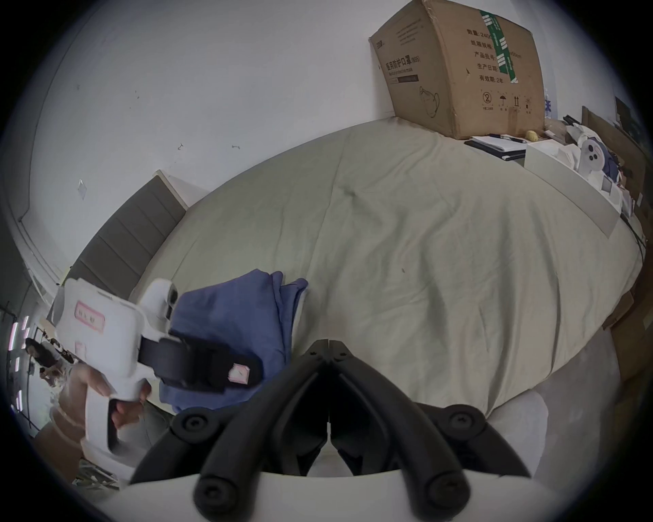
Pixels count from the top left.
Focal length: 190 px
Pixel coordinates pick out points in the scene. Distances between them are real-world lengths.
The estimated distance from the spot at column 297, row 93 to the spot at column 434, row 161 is 0.862 meters.
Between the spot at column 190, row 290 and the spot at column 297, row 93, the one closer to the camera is the spot at column 190, row 290.
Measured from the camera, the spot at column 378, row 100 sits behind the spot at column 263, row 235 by 0.400 meters.
